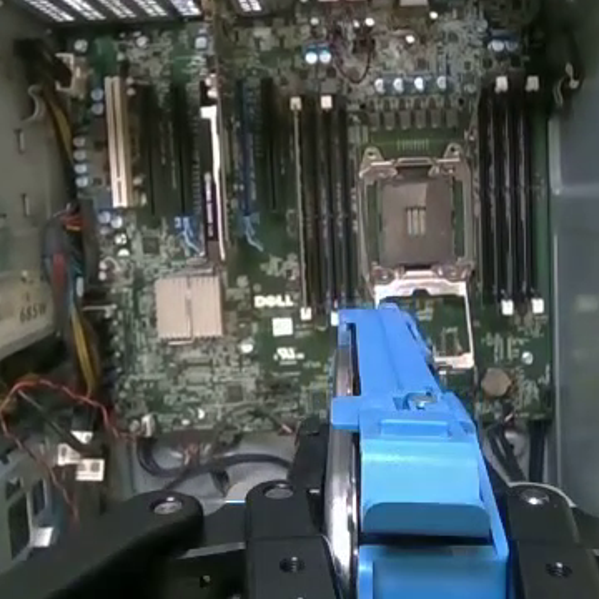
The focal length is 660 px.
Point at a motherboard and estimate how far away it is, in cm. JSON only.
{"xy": [311, 160], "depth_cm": 44.7}
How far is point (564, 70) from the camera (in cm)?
41.2
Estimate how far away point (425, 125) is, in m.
0.45
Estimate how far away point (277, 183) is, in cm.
44.8
